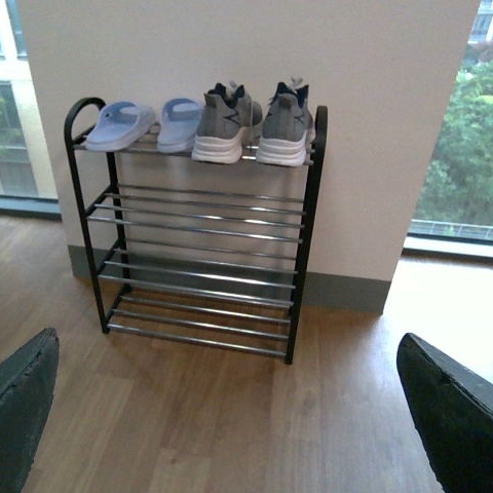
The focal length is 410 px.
**I'm curious how wide the slipper at (125, 120) is. Tell me briefly.**
Probably around 4.8 in.

**What's the distance to the sneaker at (230, 122) from the camera position? Tell me briefly.**
Around 30.6 in.

